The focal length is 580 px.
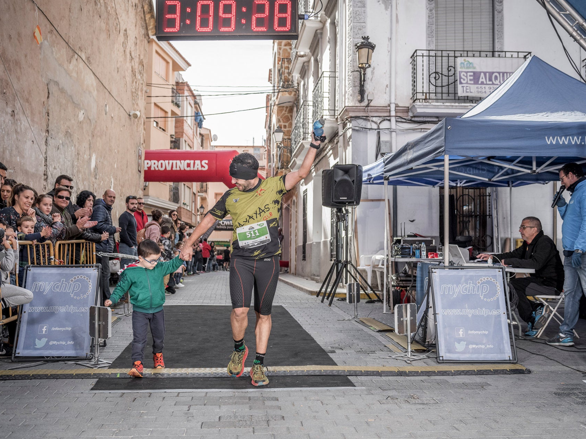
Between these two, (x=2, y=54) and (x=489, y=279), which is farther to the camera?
(x=2, y=54)

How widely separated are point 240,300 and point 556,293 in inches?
198

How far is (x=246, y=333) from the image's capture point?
25.0 ft

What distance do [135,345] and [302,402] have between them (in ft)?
5.59

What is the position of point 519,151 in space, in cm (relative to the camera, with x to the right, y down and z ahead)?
(257, -77, 662)

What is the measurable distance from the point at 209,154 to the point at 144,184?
6297 mm

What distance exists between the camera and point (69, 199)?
8.22 meters

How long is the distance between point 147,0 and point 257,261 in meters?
19.2

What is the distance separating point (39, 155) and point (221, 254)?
4016cm

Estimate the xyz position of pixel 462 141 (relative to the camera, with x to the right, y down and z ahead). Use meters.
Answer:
(1.90, -0.87, 6.54)

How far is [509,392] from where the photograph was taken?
4.94m

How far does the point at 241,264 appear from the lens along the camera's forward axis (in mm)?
5137

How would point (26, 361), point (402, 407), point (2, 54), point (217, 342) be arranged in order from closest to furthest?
point (402, 407), point (26, 361), point (217, 342), point (2, 54)

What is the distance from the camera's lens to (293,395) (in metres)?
4.70

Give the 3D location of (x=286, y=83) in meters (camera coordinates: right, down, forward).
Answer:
(-0.31, -6.68, 28.42)

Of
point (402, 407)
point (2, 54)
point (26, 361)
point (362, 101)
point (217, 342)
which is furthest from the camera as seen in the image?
point (362, 101)

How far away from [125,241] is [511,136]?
7.29 meters

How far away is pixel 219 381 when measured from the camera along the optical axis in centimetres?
515

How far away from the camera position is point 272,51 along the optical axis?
123 feet

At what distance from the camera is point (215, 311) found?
33.3 feet

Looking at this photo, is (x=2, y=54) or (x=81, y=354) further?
(x=2, y=54)

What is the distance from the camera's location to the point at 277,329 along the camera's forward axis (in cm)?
815

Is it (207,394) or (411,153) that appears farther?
(411,153)
